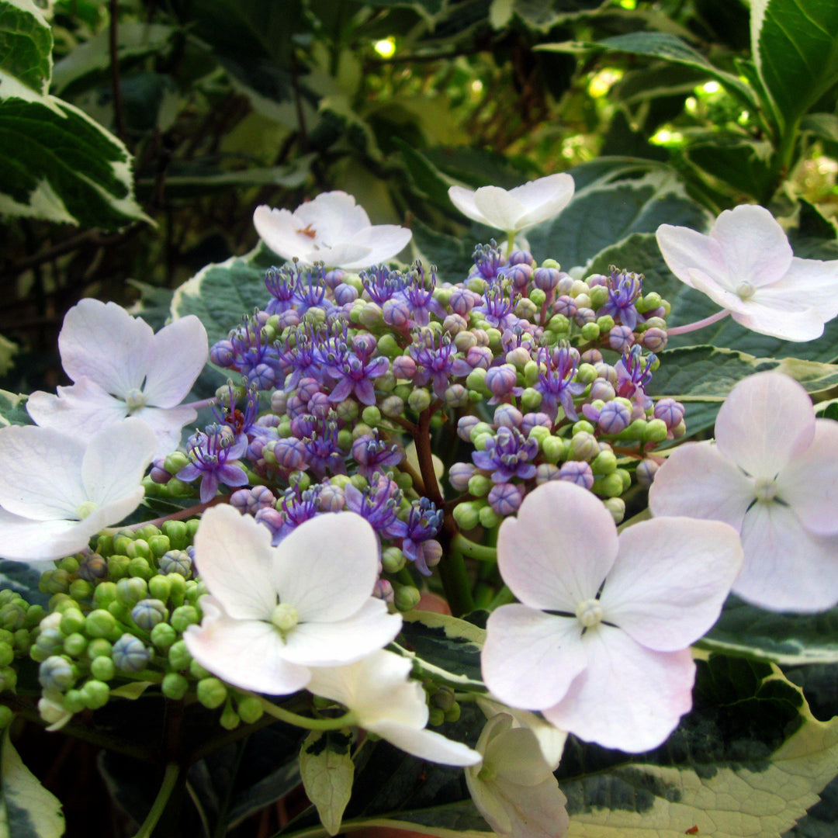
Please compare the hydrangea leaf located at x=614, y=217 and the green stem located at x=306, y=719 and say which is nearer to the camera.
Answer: Between the hydrangea leaf located at x=614, y=217 and the green stem located at x=306, y=719, the one closer to the camera is the green stem.
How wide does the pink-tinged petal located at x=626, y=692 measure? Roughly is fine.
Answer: To grasp the pink-tinged petal located at x=626, y=692, the gripper must open about 22 millimeters.
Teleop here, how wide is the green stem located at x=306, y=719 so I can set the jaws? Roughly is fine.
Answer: The green stem located at x=306, y=719 measures 2 millimeters across.
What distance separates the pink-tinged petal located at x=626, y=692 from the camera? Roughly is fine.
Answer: From the look of it, the pink-tinged petal located at x=626, y=692 is 166 millimeters from the camera.
